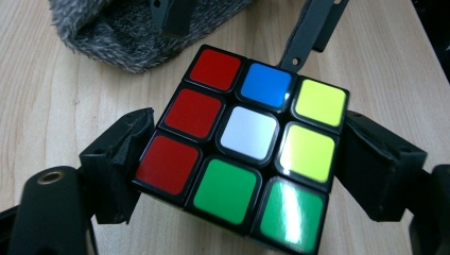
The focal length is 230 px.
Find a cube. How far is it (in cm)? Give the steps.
Location: (246, 154)
Edges: (159, 120), (333, 176)
Apparent span = √((333 − 159)² + (176 − 120)²) = 183 px
Actual span ≈ 5.0 cm
Depth = focal length × actual span ÷ apparent span = 230 × 5.0 ÷ 183 = 6.3 cm
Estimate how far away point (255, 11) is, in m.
0.172
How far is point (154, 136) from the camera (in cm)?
6.5
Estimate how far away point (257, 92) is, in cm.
7.0
